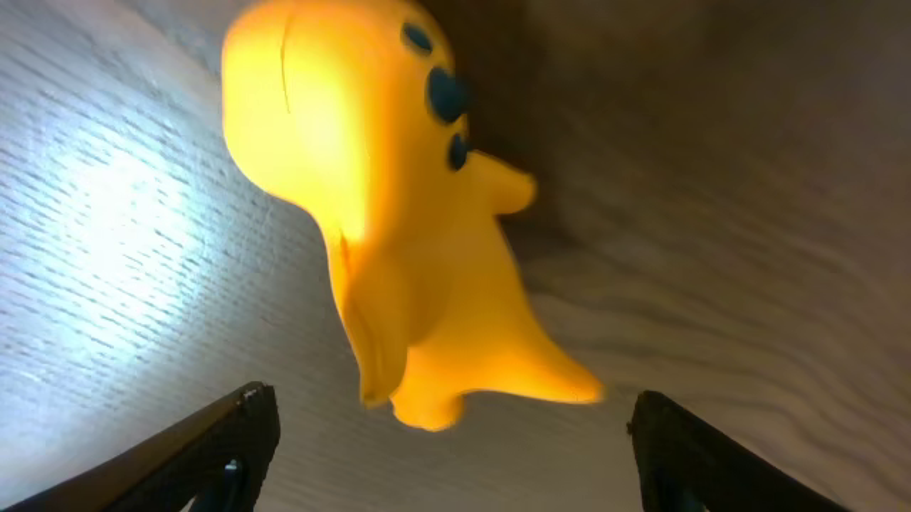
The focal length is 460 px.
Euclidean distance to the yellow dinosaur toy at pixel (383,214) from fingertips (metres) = 0.055
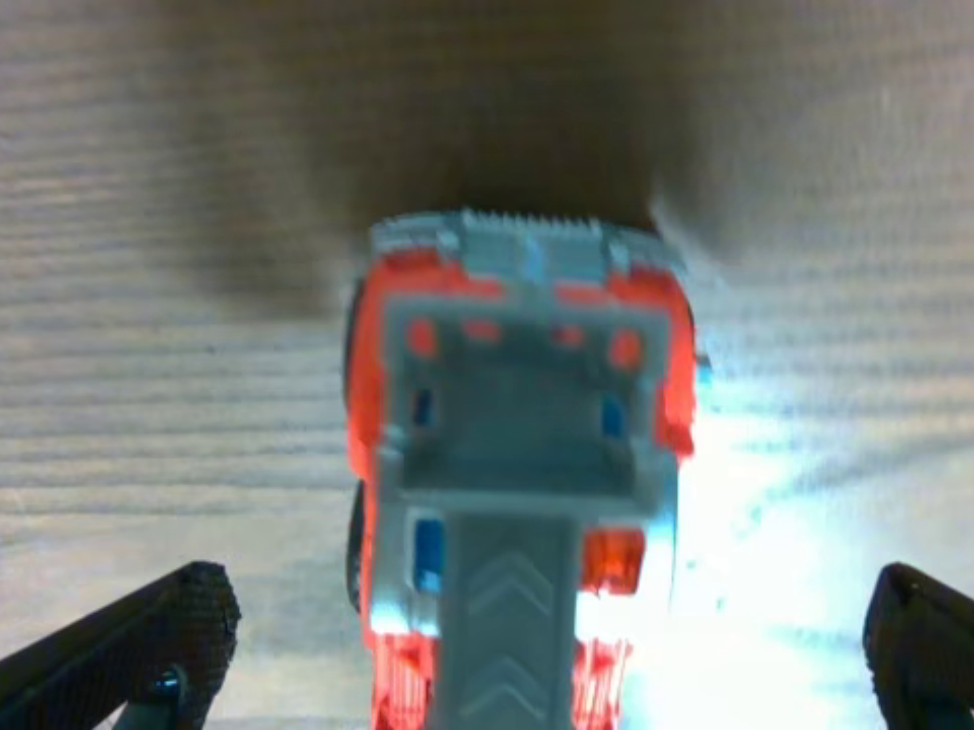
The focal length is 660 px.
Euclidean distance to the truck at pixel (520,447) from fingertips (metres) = 0.023
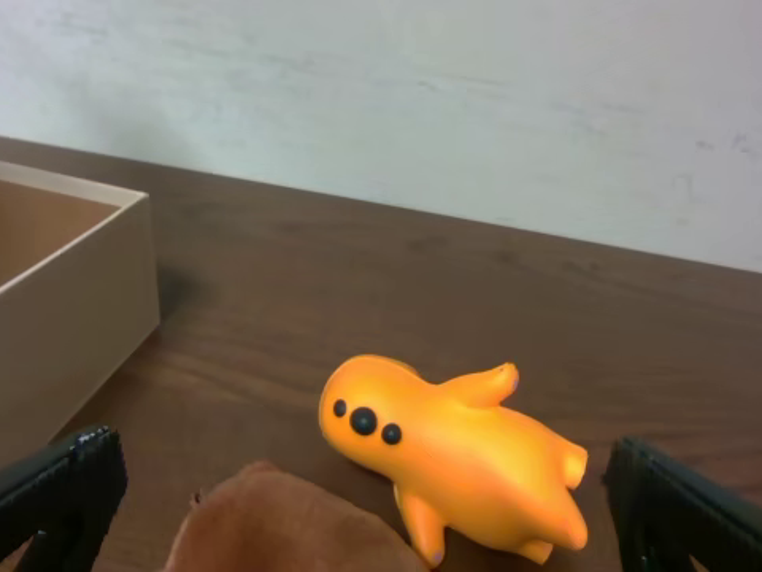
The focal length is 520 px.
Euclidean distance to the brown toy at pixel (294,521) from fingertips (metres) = 0.114
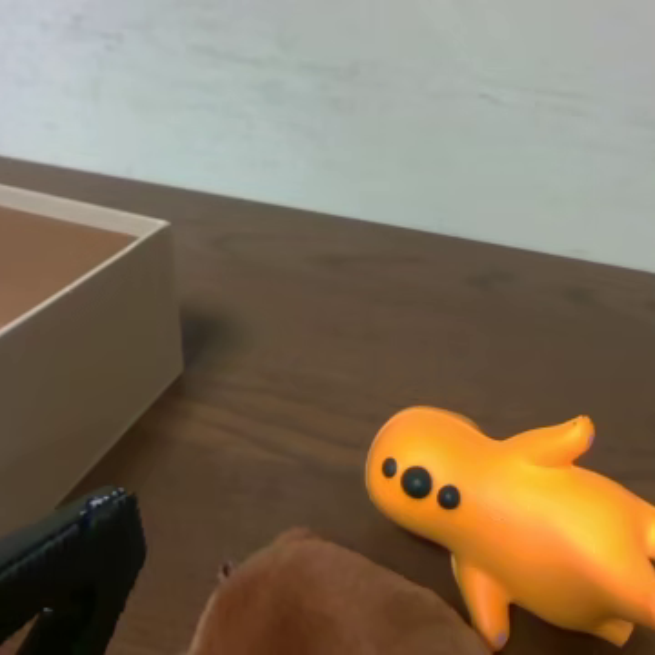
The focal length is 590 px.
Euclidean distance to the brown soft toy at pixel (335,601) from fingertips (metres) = 0.114
